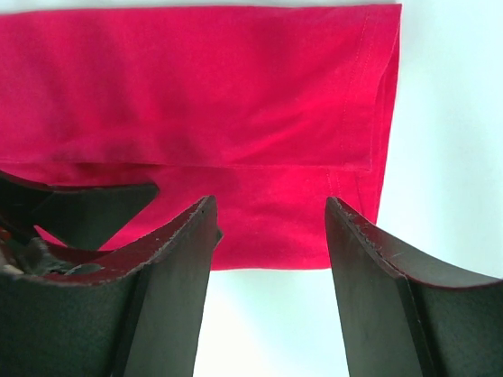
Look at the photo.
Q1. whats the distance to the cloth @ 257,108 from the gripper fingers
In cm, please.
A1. Looks like 13.3 centimetres.

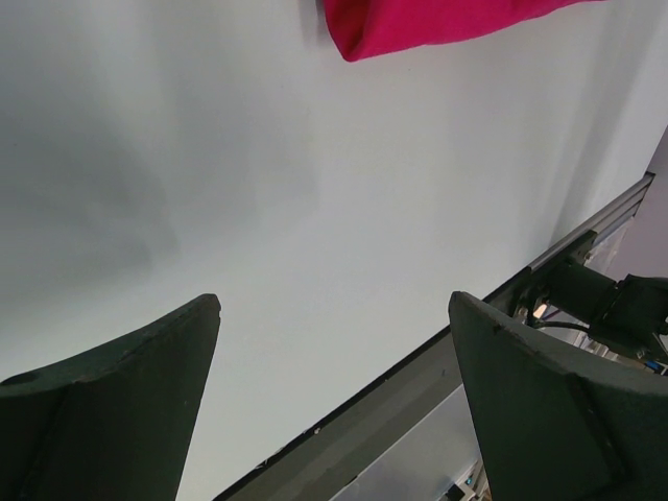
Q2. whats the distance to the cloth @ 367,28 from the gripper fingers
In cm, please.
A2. Looks like 10.0 centimetres.

